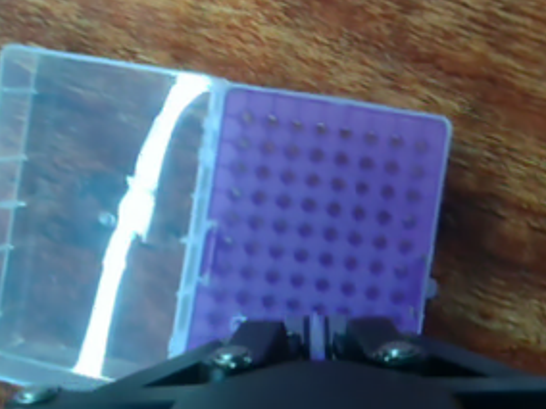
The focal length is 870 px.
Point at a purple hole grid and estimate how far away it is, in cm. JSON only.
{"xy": [331, 164], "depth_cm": 30.4}
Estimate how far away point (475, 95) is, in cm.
34.9
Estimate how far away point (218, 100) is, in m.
0.305
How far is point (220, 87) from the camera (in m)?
0.307
